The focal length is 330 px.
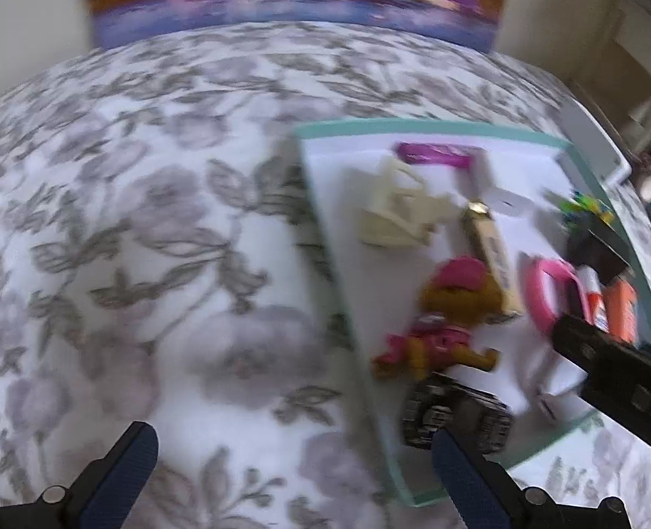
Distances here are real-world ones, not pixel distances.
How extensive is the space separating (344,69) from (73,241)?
0.295m

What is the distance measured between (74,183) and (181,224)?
0.127 m

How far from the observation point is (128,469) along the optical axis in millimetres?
69

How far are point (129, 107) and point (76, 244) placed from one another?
159 millimetres

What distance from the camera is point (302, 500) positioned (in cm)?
13.4

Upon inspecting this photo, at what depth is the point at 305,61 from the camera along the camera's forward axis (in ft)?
0.999

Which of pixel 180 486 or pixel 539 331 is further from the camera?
pixel 539 331

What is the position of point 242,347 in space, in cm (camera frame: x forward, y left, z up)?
(16.9, 4.4, -4.4)

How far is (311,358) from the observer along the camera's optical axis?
0.170 meters

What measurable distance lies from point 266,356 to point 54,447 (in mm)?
149

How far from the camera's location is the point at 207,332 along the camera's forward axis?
17.1cm

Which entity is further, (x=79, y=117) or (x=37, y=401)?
(x=79, y=117)

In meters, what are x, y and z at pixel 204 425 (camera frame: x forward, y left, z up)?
(0.147, 0.062, -0.082)

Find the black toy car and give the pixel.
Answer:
(456,420)

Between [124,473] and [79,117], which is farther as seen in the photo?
[79,117]

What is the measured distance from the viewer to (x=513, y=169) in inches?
8.65

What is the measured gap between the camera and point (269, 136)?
0.243 m

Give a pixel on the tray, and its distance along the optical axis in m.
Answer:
[380,298], 0.187 m

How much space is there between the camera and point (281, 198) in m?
0.216
